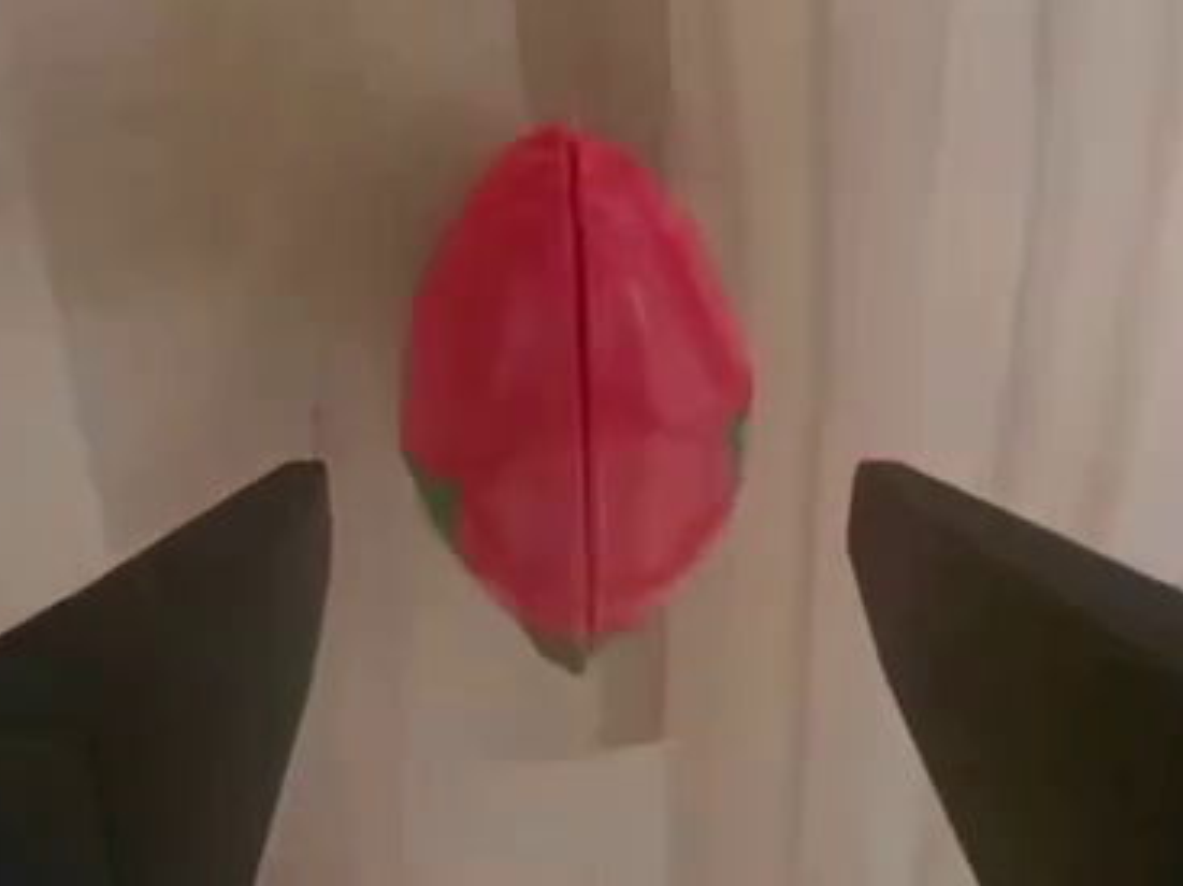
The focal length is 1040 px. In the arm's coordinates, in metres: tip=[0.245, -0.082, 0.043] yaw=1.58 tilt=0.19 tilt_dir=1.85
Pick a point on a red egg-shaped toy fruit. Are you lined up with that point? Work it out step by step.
Red egg-shaped toy fruit: pixel (575, 404)
Going straight down, the gripper lands at: (567, 422)
Gap right in the image ≈ 0.001 m
Gap up in the image ≈ 0.002 m
Image right, in the arm's axes = (cos(yaw), sin(yaw)) = (cos(1.58), sin(1.58)) = (-0.009, 1.000)
Image up, in the arm's axes = (-sin(yaw), cos(yaw)) = (-1.000, -0.009)
Move = gap right × image right + gap up × image up = 0.001 × (-0.009, 1.000) + 0.002 × (-1.000, -0.009) = (-0.002, 0.001) m
Target = tip + move = (0.245, -0.082) + (-0.002, 0.001) = (0.243, -0.081) m
Length of the move = √((-0.002)² + 0.001²) = 0.002 m
Lined up (within 0.02 m)? 0.002 < 0.02, so yes
